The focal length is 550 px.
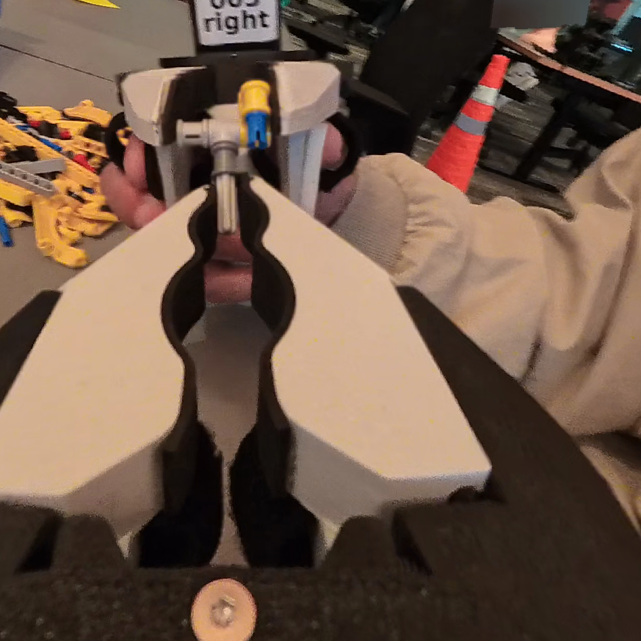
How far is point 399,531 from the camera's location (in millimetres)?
67

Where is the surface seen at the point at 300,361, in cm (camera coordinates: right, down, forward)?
(-0.4, 0.5, 8.4)

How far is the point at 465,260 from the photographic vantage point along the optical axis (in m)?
0.354

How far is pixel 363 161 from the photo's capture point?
0.328 meters

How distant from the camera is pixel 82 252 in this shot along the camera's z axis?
30.0cm

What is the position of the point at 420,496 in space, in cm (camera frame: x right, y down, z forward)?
(1.1, 2.0, 7.1)

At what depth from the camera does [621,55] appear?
3.775 m

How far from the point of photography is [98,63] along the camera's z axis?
0.540 meters

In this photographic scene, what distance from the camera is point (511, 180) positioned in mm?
3472

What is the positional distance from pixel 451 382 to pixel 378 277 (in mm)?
25

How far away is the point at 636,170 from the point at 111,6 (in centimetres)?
72.7

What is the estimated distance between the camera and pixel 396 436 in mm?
76

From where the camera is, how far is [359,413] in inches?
3.06

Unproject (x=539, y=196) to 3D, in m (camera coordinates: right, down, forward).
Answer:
(1.273, -0.774, 3.411)
